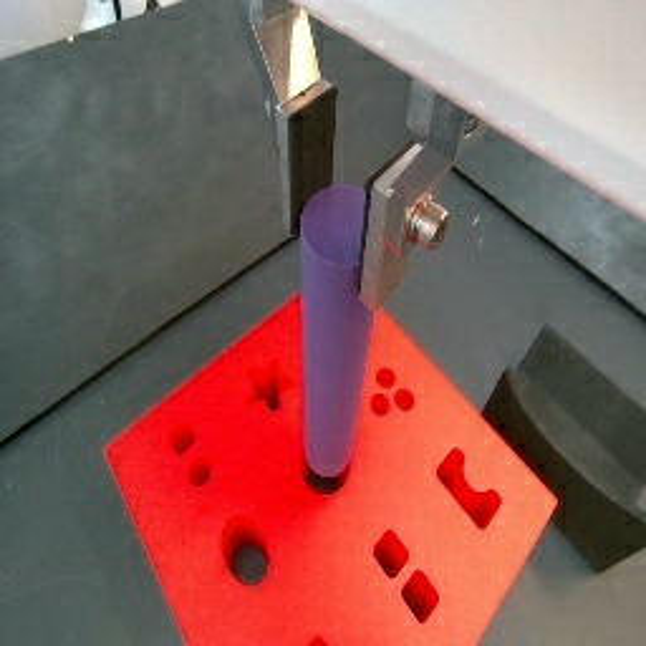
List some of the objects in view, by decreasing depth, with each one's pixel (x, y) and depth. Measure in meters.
- black curved block: [584, 437]; 0.347 m
- red board with holes: [432, 523]; 0.263 m

